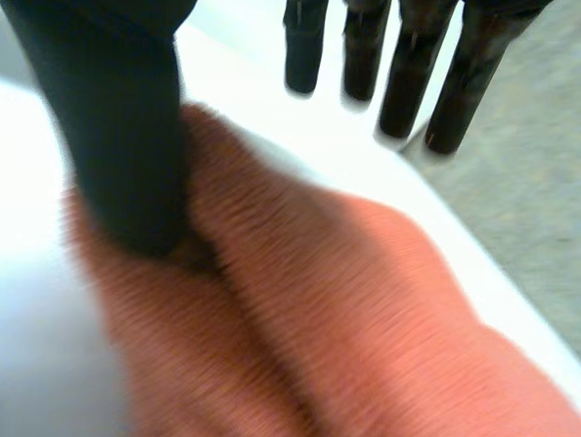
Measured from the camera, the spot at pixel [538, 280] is 59.8 centimeters away.
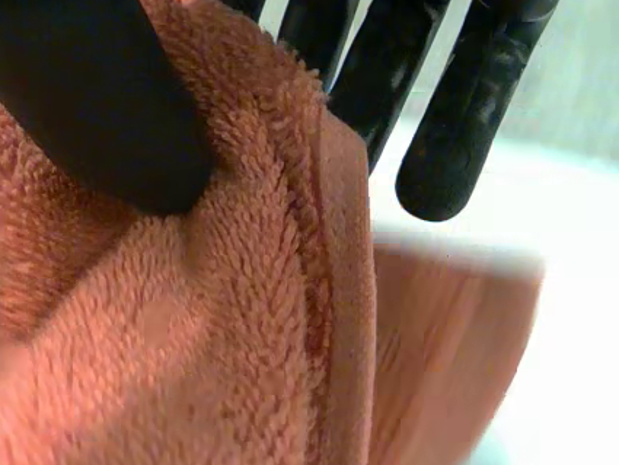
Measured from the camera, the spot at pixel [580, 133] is 59.7 centimeters away.
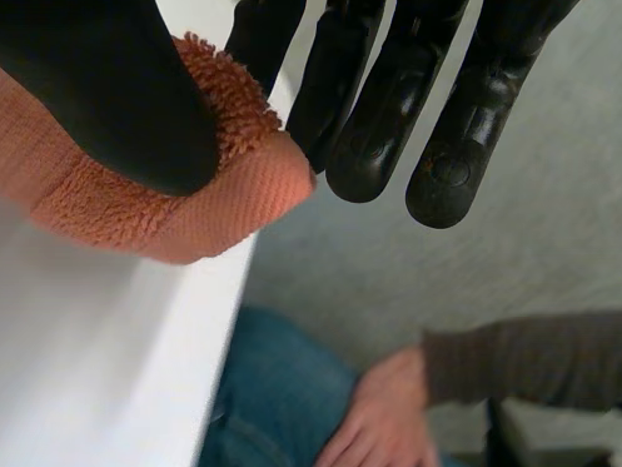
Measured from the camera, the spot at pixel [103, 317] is 22.7 centimeters away.
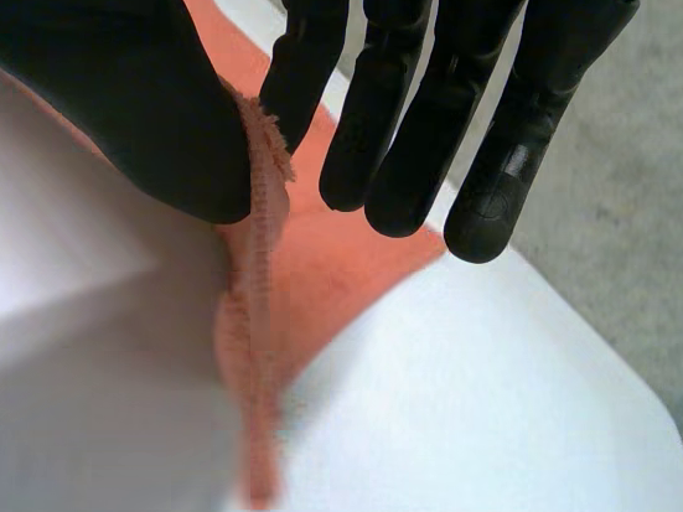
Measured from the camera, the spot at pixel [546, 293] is 60.3 centimeters away.
